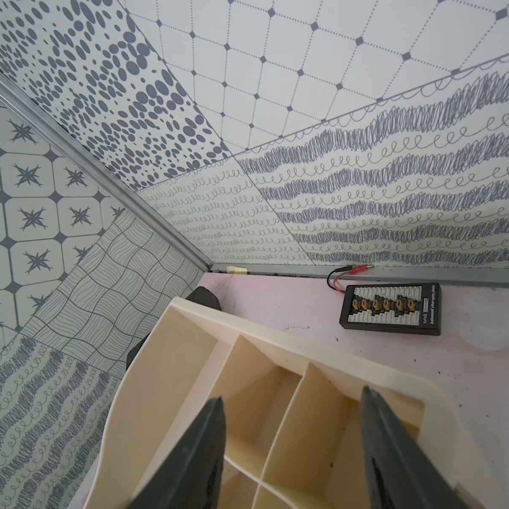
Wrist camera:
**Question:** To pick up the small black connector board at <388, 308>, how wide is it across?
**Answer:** 6.8cm

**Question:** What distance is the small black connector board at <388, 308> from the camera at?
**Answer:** 42.0cm

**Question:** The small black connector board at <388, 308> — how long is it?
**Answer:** 14.1cm

